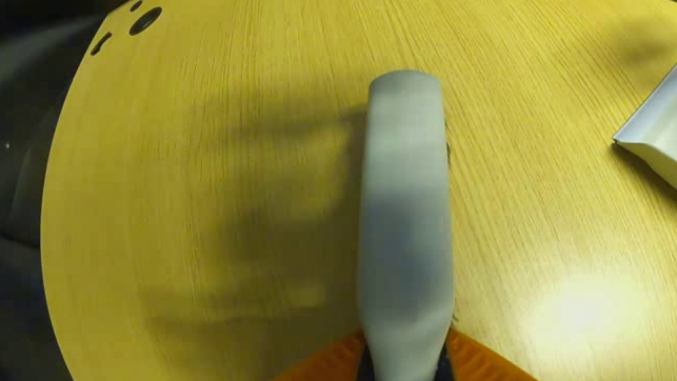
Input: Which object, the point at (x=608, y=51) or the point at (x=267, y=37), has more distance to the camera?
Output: The point at (x=267, y=37).
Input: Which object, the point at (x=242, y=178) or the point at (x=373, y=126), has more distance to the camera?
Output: The point at (x=242, y=178).
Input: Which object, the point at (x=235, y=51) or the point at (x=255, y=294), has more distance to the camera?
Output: The point at (x=235, y=51).
